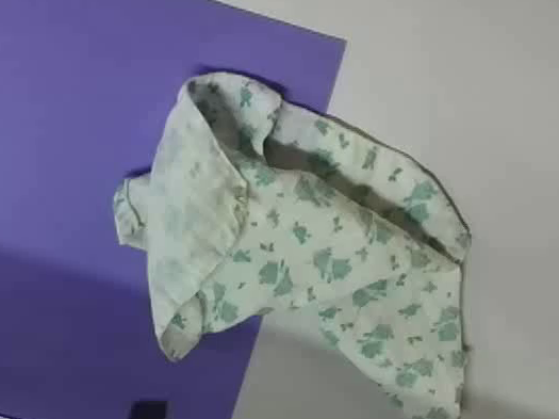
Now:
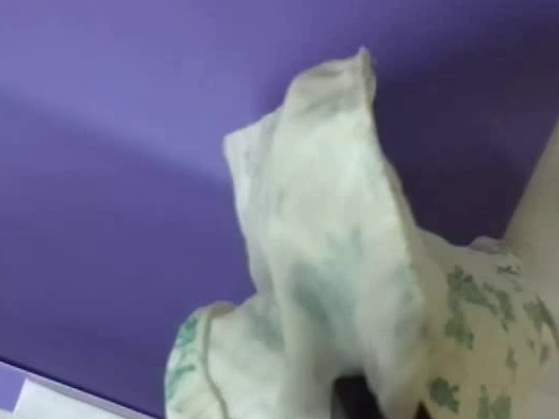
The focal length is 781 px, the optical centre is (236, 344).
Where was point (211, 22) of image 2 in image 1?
[53, 173]
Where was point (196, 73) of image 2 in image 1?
[47, 205]
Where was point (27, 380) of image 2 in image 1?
out of view
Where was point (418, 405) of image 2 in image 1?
moved
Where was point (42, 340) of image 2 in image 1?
out of view
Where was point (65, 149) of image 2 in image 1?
out of view
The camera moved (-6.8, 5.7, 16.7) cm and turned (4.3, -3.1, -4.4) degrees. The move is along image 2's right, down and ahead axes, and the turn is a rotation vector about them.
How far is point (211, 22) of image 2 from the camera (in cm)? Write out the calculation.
Match in image 1: (53, 173)
Lens distortion: small
With the camera's turn undone = (53, 173) rotated by (-4.3, 3.1, 4.4) degrees = (110, 223)
Disparity in y = 223 - 22 = 201 px
Pixels from centre = 223 - 344 = -121 px
Depth = (focal length · move down - pixels from centre · move ahead) / disparity = (781 · 5.7 - (-121) · 16.7) / 201 = (4451.7 - (-2020.7)) / 201 = 6472.4 / 201 = 32.2 cm
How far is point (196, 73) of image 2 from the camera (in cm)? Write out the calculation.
Match in image 1: (47, 205)
Lens distortion: small
With the camera's turn undone = (47, 205) rotated by (-4.3, 3.1, 4.4) degrees = (102, 254)
Disparity in y = 254 - 73 = 181 px
Pixels from centre = 254 - 344 = -90 px
Depth = (focal length · move down - pixels from centre · move ahead) / disparity = (781 · 5.7 - (-90) · 16.7) / 181 = (4451.7 - (-1503)) / 181 = 5954.7 / 181 = 32.9 cm
